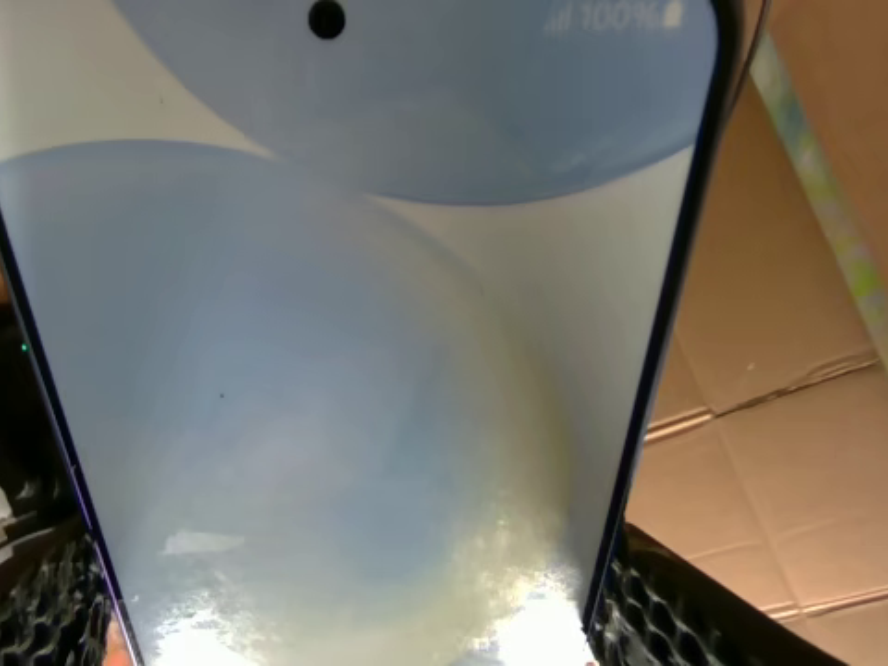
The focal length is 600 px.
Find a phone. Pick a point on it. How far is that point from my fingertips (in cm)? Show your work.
Where the fingertips would meet: pixel (358, 546), depth ≈ 9.5 cm
Phone: pixel (339, 202), depth ≈ 6.3 cm
Ahead = object depth - fingertip depth = 6.3 - 9.5 = -3.2 cm
Right of the fingertips ≈ -0.2 cm
Down from the fingertips ≈ -4.7 cm
Distance = √(ahead² + right² + down²) = √((-3.2)² + (-0.2)² + (-4.7)²) = 5.7 cm
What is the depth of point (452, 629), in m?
0.09
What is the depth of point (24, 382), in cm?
47.0
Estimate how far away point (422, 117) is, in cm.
5.9
